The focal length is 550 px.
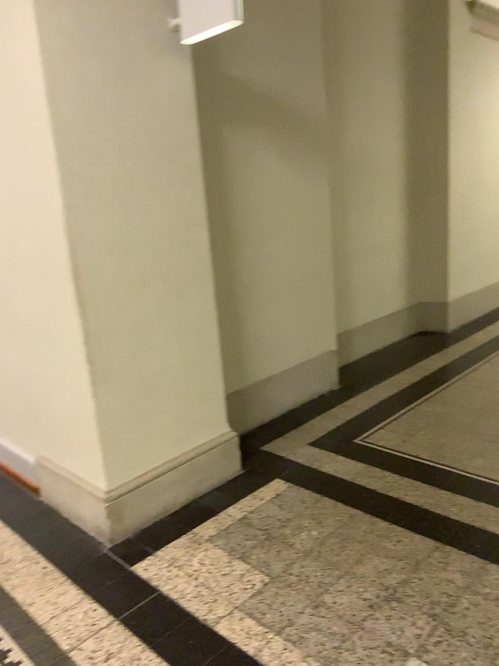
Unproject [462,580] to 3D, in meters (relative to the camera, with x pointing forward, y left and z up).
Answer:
(2.11, -0.81, -0.95)

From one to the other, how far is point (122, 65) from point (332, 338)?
2551 millimetres

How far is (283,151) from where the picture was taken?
3582 mm

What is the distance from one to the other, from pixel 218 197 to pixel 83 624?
2.26 metres

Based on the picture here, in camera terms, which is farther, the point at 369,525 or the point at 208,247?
the point at 208,247

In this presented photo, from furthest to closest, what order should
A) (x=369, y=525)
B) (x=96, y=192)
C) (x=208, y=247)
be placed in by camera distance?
(x=208, y=247), (x=369, y=525), (x=96, y=192)

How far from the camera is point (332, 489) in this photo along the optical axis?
2811 millimetres

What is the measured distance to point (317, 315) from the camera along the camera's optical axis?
401 centimetres

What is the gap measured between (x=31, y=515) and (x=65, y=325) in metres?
1.09

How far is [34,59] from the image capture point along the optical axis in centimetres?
210

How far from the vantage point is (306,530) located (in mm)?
2500

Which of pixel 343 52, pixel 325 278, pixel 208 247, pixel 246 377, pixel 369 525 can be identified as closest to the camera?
pixel 369 525

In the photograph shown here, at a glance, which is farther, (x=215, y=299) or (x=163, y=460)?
(x=215, y=299)

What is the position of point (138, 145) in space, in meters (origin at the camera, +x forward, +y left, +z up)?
(2.43, 0.50, 0.81)

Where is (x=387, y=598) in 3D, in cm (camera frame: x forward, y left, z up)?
(204, -50, -98)

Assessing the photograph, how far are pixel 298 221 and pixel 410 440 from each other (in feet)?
5.24

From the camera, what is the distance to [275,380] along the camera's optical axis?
3.77 meters

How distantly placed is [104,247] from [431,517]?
73.9 inches

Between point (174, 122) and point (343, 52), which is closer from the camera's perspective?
point (174, 122)

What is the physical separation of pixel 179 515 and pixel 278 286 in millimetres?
1650

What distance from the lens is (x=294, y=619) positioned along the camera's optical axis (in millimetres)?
1981

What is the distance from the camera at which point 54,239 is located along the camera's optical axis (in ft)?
7.50

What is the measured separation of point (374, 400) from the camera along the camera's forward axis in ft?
12.8
